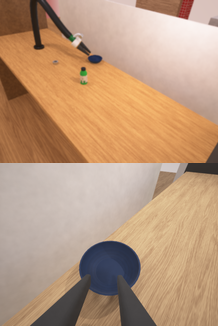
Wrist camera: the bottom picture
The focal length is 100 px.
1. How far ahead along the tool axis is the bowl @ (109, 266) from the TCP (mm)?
About 77 mm.
